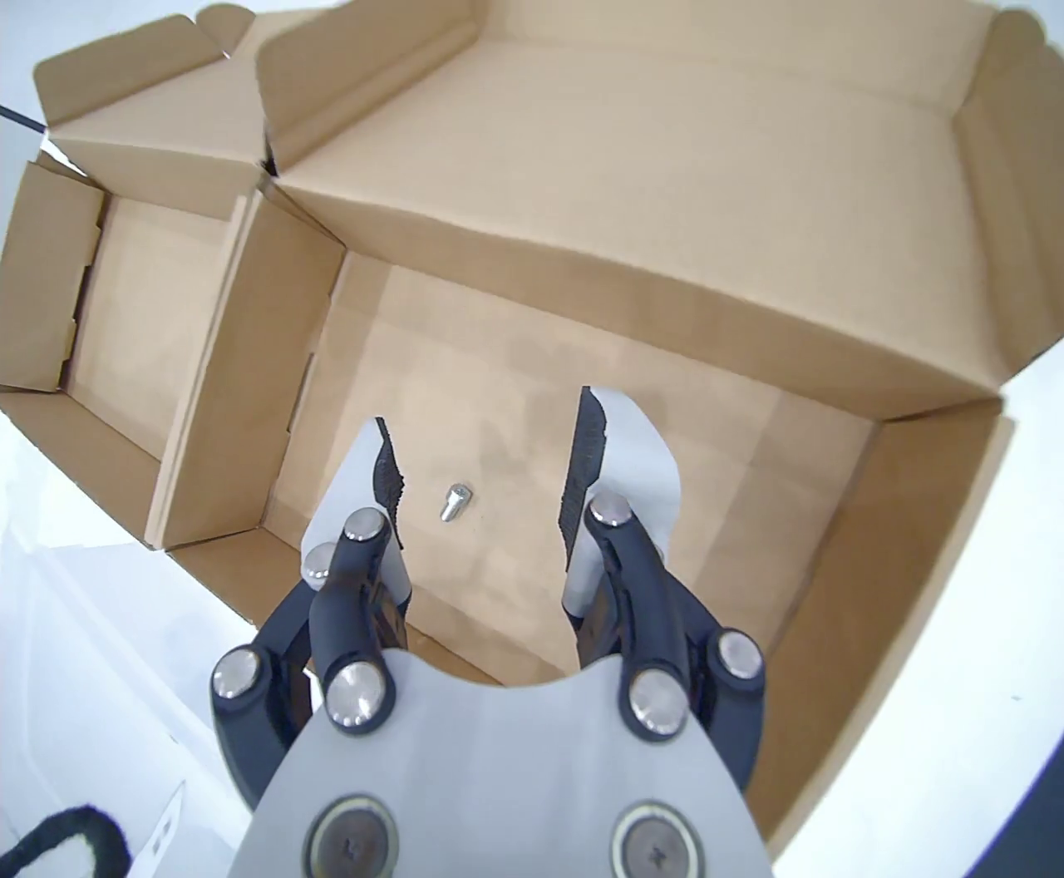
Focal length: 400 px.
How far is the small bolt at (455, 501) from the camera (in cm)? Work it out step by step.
True size ≈ 2.5 cm
Edge pixels: (444, 521), (465, 485)
Apparent size = √((465 − 444)² + (521 − 485)²) = 42 px
Distance from the camera = focal length × true size ÷ apparent size = 400 × 2.5 ÷ 42 = 23.8 cm
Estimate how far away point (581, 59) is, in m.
0.243
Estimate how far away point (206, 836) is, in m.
0.305
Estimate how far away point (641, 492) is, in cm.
9.5
